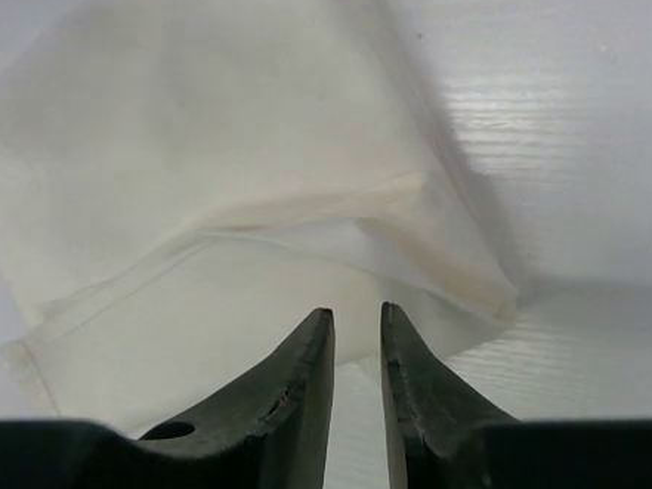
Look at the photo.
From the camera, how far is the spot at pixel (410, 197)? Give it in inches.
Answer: 7.9 in
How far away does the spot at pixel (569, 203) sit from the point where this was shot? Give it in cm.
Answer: 17.8 cm
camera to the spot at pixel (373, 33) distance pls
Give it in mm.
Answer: 203 mm
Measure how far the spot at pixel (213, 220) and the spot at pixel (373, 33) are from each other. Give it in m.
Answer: 0.098 m
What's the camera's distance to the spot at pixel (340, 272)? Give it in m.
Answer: 0.220 m
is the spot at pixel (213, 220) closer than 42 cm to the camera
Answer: yes
